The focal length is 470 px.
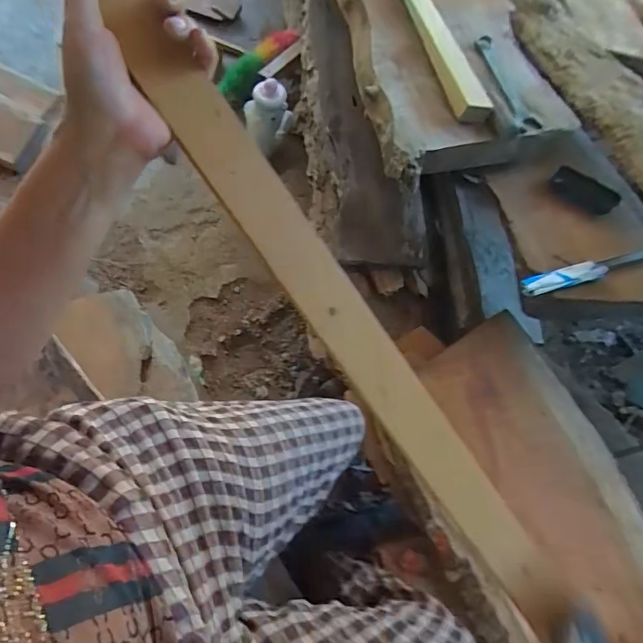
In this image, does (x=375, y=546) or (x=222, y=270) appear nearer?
(x=375, y=546)

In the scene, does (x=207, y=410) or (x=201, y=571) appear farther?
(x=207, y=410)

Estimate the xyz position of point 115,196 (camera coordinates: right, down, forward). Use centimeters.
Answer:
(-13.7, -8.3, 30.0)

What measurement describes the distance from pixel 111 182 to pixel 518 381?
740 millimetres

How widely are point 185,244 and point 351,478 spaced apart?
0.71 metres

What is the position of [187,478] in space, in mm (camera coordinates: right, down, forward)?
(-122, 139, 414)

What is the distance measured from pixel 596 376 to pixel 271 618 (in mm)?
1134

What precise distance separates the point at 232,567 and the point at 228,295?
0.85m

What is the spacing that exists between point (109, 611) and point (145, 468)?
156 mm

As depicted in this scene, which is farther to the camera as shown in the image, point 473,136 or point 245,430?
point 473,136

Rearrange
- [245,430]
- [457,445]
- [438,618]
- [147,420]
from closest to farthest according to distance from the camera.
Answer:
[457,445] < [147,420] < [245,430] < [438,618]

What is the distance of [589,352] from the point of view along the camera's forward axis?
129.6 centimetres

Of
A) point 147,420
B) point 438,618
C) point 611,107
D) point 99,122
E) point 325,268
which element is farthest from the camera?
point 611,107

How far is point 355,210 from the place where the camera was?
1.05m

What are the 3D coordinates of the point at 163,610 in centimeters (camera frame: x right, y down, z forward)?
(-9.9, 17.9, 28.7)

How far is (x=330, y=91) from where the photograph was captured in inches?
46.92

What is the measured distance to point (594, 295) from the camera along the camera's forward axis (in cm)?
76.6

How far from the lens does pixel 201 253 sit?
1208 mm

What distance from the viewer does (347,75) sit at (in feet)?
3.76

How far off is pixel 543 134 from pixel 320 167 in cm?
47.9

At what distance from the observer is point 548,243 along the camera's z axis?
2.621 ft

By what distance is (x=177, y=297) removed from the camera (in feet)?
3.87

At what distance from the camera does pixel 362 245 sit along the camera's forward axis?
1056 millimetres
